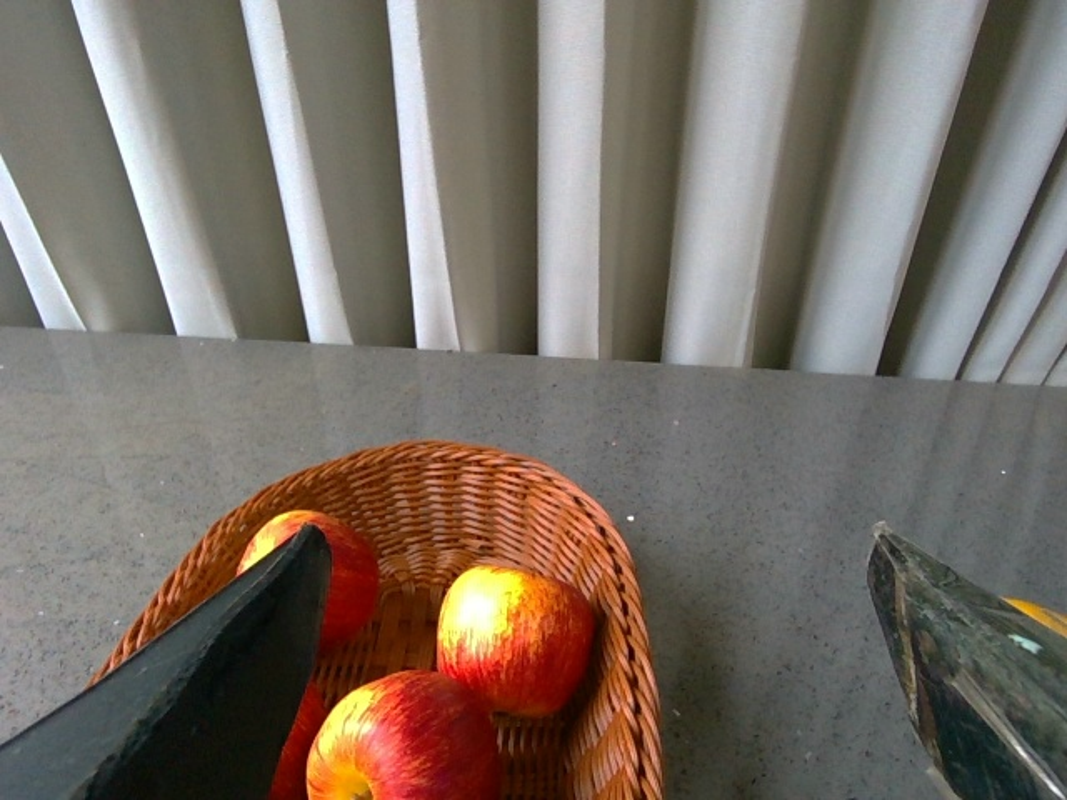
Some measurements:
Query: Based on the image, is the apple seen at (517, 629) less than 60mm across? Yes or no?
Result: no
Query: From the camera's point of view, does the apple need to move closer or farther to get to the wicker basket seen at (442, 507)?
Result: farther
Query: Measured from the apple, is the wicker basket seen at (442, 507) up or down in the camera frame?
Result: up
